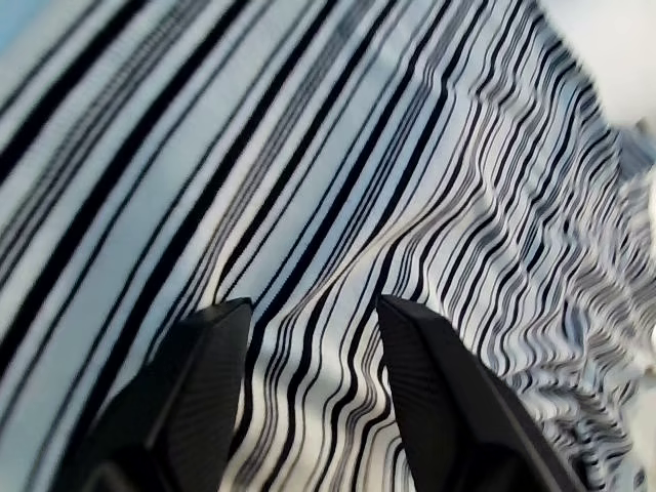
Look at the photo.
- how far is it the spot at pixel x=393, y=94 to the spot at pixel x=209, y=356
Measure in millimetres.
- Approximately 158 mm
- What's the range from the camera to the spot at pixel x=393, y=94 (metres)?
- Approximately 0.164 m
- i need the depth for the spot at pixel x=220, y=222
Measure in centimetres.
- Approximately 11.6 cm
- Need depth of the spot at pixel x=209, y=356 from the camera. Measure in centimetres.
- Approximately 6.9 cm
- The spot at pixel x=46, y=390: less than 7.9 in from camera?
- Yes
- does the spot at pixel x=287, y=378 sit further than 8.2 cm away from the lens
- Yes
